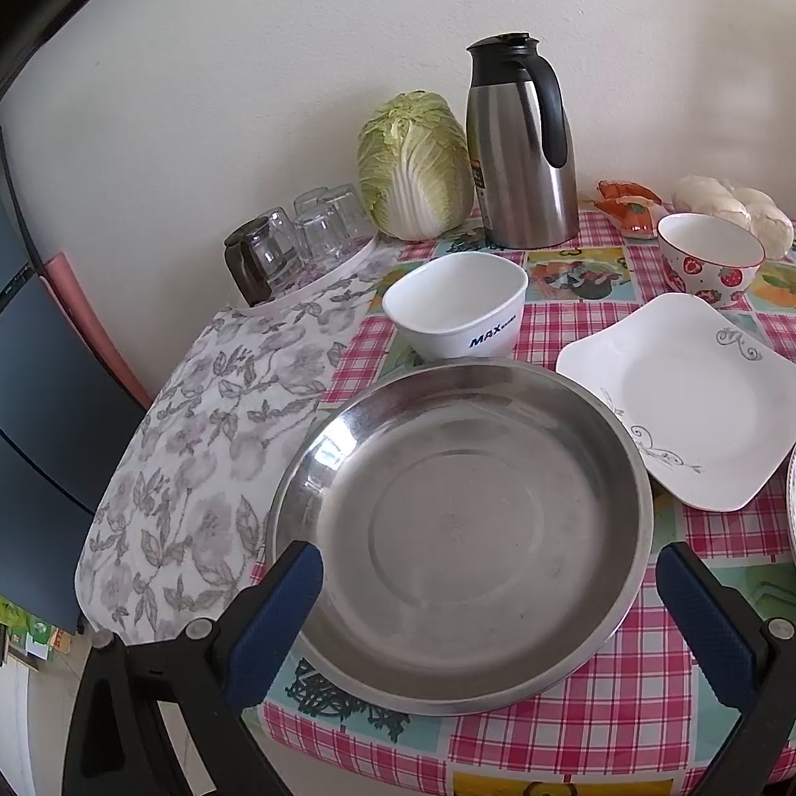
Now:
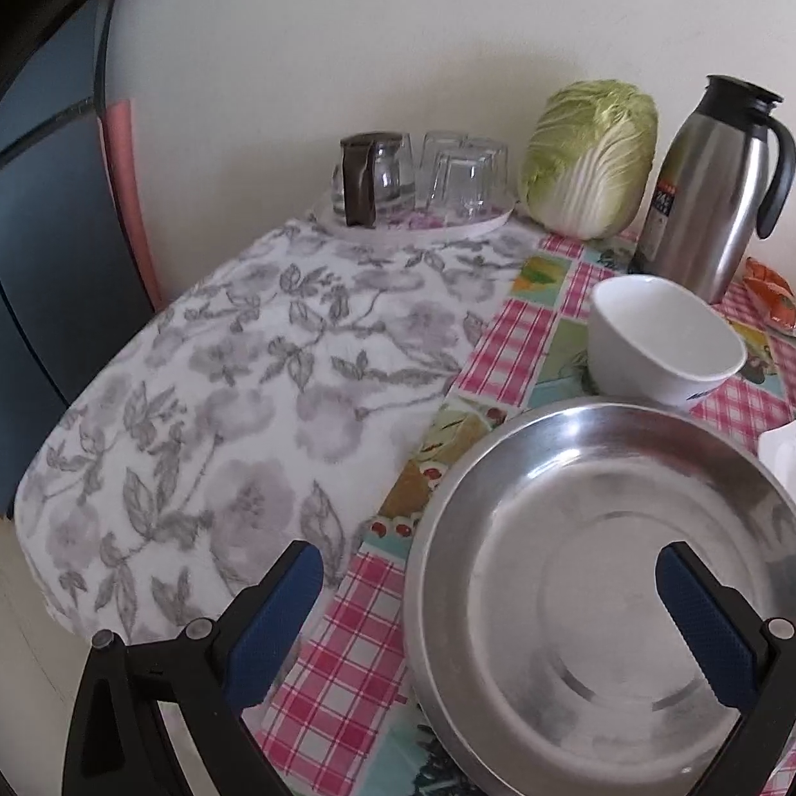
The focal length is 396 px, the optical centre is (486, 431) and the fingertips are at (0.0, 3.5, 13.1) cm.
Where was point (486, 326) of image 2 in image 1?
[345, 348]
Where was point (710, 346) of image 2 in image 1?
[486, 294]
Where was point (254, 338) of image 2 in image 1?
[201, 417]
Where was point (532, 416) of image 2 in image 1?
[344, 406]
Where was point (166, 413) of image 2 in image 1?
[158, 486]
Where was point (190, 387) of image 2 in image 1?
[168, 464]
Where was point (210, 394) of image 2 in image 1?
[181, 464]
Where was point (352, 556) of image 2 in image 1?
[263, 534]
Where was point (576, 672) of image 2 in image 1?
[405, 584]
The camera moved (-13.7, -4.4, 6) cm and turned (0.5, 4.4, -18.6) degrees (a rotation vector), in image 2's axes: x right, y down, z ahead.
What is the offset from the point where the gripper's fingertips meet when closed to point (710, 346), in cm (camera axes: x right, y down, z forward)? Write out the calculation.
Same point in image 1: (486, 294)
Lens distortion: too large to triangulate
Depth ≈ 25.9 cm
Right of the camera ≈ 16.9 cm
Down from the camera ≈ -6.4 cm
Offset = (right, down, depth) − fingertips = (16.9, -6.4, 25.9) − (0.0, 3.5, 13.1) = (16.9, -9.9, 12.8) cm
Between the fingers? no
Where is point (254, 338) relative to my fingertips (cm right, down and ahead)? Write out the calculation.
Same point in image 1: (201, 417)
Lens distortion: too large to triangulate
Depth ≈ 27.7 cm
Right of the camera ≈ -19.0 cm
Down from the camera ≈ -7.6 cm
Offset = (right, down, depth) − fingertips = (-19.0, -7.6, 27.7) − (0.0, 3.5, 13.1) = (-19.0, -11.1, 14.6) cm
Between the fingers? no
